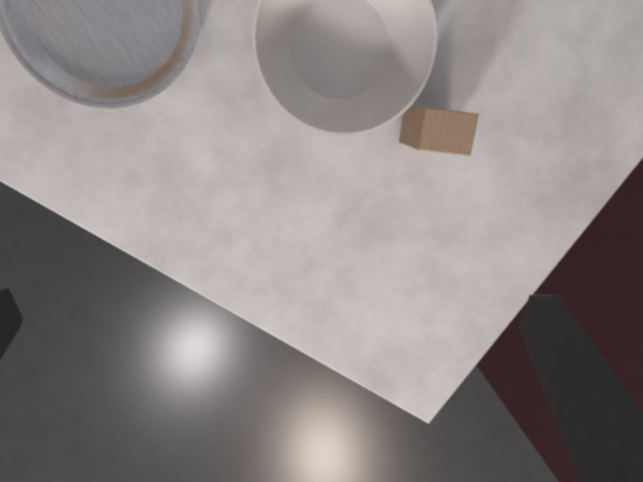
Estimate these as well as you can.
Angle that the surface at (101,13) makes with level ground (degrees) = 0
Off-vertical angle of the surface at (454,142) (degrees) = 90
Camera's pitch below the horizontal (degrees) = 74
